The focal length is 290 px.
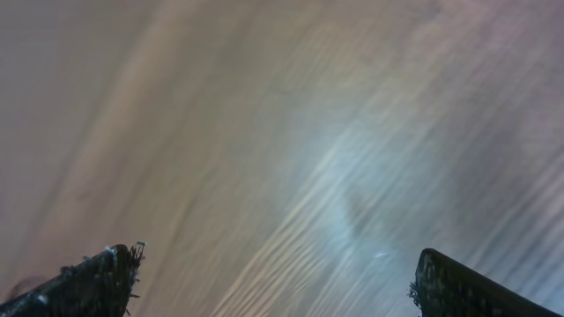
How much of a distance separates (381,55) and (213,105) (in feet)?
0.741

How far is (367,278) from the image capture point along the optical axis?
0.298 m

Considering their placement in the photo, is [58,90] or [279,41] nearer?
[279,41]

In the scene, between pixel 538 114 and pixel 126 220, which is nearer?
pixel 538 114

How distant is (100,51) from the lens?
0.439 meters

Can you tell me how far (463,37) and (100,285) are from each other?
0.349m

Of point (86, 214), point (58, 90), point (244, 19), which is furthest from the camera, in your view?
point (86, 214)

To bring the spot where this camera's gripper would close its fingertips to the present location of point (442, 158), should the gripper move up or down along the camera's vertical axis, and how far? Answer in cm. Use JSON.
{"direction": "up", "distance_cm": 3.4}

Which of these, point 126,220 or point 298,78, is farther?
point 126,220

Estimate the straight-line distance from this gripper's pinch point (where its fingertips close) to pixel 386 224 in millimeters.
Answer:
233

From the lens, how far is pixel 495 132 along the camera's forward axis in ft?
0.874

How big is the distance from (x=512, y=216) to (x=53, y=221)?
2.249 feet

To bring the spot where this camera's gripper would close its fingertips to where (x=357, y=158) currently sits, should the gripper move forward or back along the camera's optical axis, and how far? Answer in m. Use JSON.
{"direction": "forward", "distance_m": 0.220}

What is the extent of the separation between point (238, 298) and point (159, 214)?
0.554 feet

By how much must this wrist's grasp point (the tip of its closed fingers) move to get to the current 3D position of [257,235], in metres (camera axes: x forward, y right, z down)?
(0.259, -0.027, 0.062)

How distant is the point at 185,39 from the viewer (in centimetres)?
43.6

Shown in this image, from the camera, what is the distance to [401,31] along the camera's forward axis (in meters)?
0.310

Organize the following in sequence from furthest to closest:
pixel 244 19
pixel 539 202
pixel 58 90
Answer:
pixel 58 90 → pixel 244 19 → pixel 539 202

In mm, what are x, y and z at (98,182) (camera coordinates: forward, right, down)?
(483, -308, 43)

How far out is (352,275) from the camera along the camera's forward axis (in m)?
0.304

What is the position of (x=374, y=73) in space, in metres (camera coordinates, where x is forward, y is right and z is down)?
(0.317, 0.105, -0.093)

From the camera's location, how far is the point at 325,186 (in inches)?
12.82

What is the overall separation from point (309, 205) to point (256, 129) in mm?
119

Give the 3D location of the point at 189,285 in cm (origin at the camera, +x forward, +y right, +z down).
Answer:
(38.6, -12.2, 17.4)

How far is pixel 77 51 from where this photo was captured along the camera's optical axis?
41.9cm

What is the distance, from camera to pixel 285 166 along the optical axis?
34.8 cm

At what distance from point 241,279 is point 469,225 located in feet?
0.847
